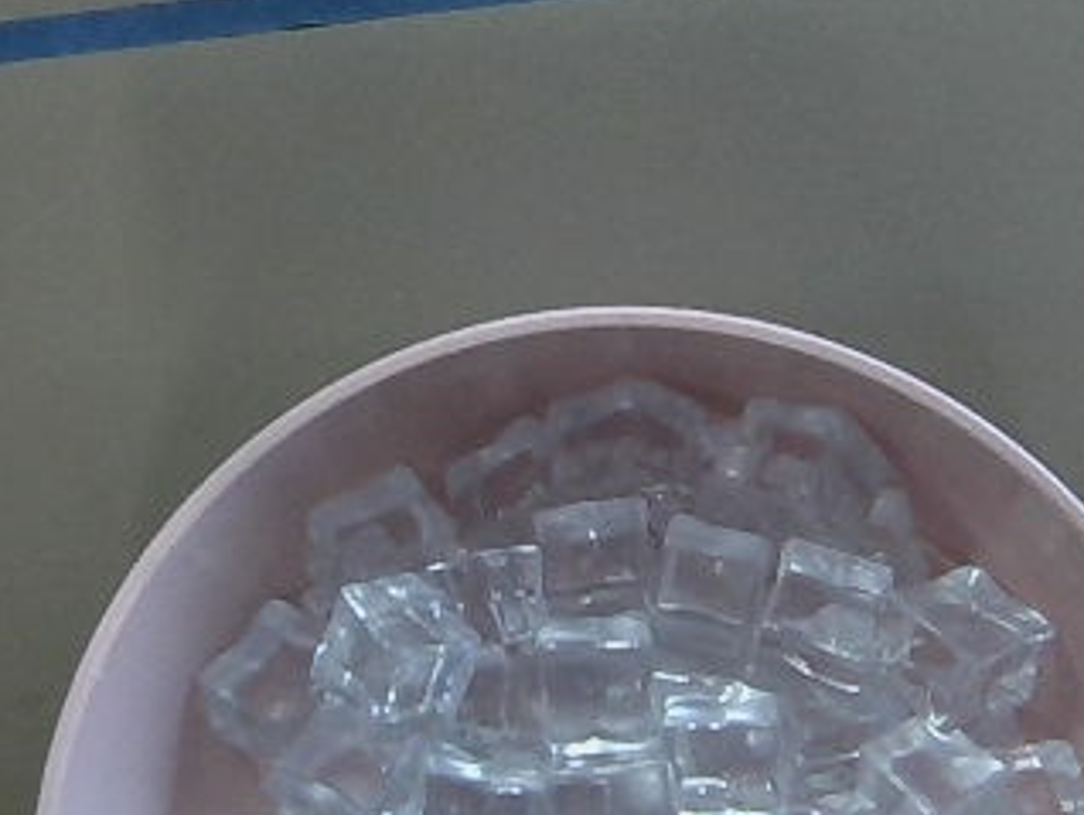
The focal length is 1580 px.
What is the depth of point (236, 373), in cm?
37.0
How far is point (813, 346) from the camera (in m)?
0.264
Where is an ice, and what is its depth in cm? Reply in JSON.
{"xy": [253, 687], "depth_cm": 31.6}
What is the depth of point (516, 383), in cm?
29.8
